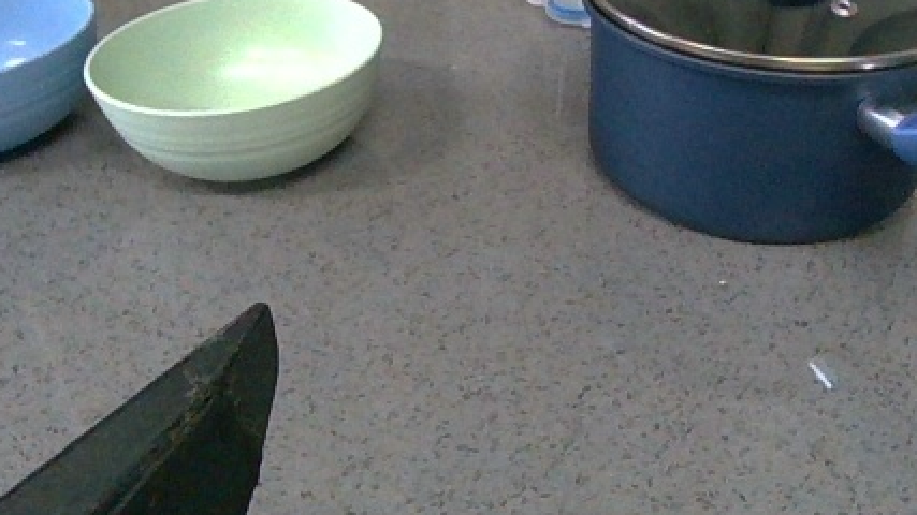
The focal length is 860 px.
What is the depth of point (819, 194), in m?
0.344
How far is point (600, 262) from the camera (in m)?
0.354
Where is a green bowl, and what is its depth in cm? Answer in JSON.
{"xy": [235, 82], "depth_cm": 46.1}
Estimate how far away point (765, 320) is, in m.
0.323
